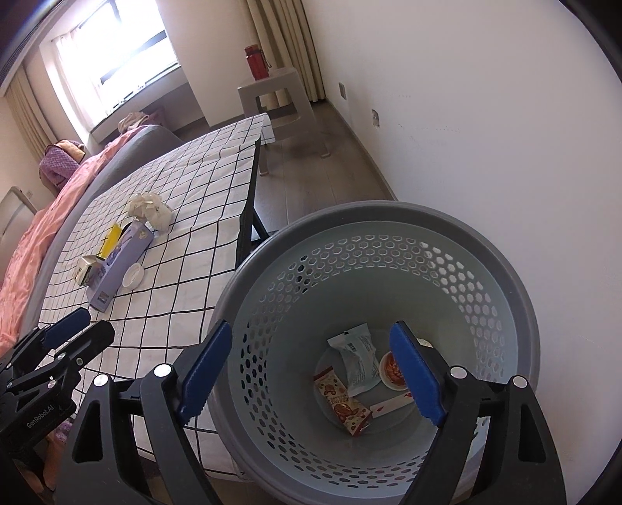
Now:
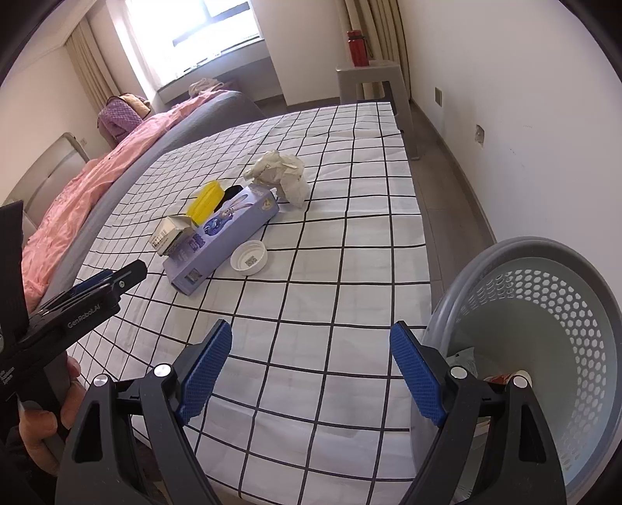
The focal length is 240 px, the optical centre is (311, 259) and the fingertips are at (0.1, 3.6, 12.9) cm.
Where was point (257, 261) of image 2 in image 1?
[136, 278]
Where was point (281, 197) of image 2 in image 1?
[152, 227]
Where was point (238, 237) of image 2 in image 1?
[127, 263]
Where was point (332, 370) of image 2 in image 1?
[170, 345]
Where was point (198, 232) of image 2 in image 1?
[103, 265]
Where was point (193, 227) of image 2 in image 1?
[99, 261]
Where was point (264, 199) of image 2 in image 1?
[139, 230]
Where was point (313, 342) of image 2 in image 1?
[161, 327]
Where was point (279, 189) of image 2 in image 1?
[149, 221]
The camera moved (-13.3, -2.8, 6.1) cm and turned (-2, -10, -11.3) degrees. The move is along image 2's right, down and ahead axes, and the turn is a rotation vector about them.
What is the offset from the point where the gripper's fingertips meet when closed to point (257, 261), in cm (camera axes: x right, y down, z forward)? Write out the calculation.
Same point in image 1: (136, 278)
Lens distortion: too large to triangulate
Depth: about 24.5 cm
Right of the camera: about -5.7 cm
Down from the camera: about 0.1 cm
Offset = (right, down, depth) - fingertips = (-5.7, 0.1, 24.5) - (0.1, 3.6, 12.9) = (-5.8, -3.5, 11.6) cm
Between the fingers? no
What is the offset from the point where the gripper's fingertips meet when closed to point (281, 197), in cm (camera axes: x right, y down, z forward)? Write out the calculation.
Same point in image 1: (152, 227)
Lens distortion: too large to triangulate
Depth: about 27.8 cm
Right of the camera: about -3.6 cm
Down from the camera: about -7.4 cm
Offset = (right, down, depth) - fingertips = (-3.6, -7.4, 27.8) - (0.1, 3.6, 12.9) = (-3.7, -11.0, 14.9) cm
Between the fingers? no
